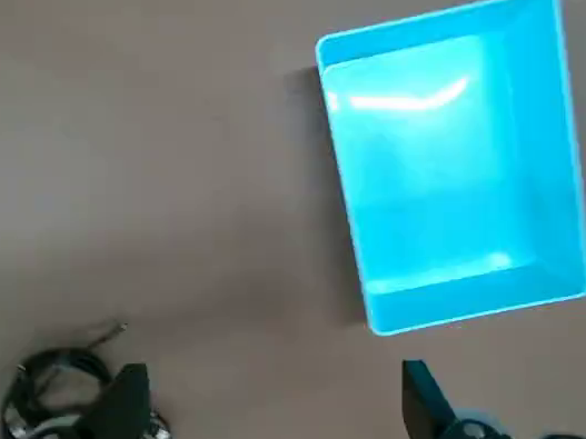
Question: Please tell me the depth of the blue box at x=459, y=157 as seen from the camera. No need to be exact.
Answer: about 53 centimeters

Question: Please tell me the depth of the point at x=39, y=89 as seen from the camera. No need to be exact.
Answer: about 54 centimeters

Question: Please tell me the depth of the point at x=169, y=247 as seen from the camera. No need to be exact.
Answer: about 57 centimeters

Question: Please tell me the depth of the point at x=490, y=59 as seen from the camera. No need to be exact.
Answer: about 51 centimeters

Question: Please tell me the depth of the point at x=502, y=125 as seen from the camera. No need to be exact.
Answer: about 53 centimeters

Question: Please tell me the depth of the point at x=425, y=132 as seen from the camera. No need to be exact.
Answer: about 53 centimeters

